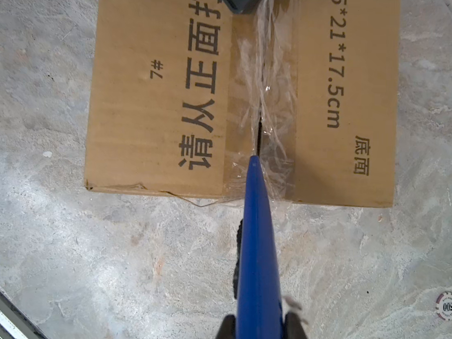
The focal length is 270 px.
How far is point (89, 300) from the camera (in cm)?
32.4
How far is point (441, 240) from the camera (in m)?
0.428
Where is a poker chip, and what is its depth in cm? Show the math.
Position in the image: (447, 306)
Edges: (447, 291), (447, 320)
Size in the image = 320 - 291 = 29 px
Real size ≈ 4.2 cm
Distance from the camera = focal length * real size / size in the image = 270 * 4.2 / 29 = 39.1 cm
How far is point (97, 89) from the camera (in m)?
0.162
